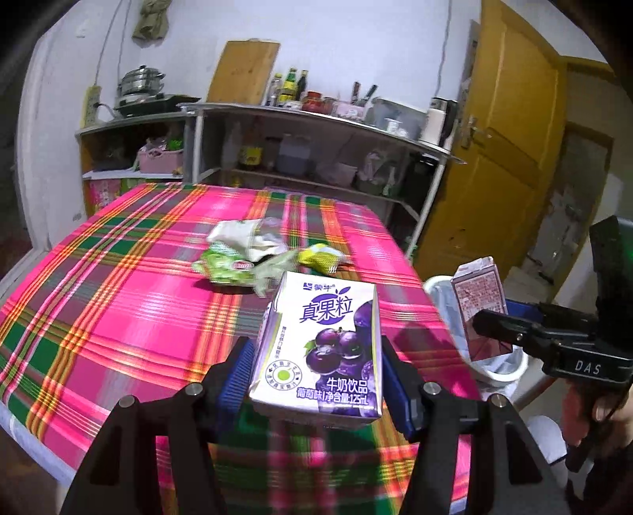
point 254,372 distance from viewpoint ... 87 millimetres
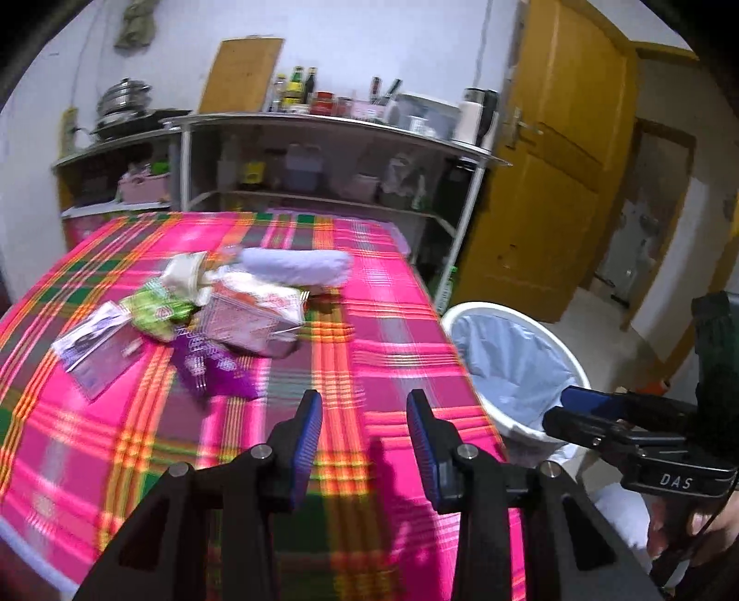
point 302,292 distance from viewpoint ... 256 millimetres
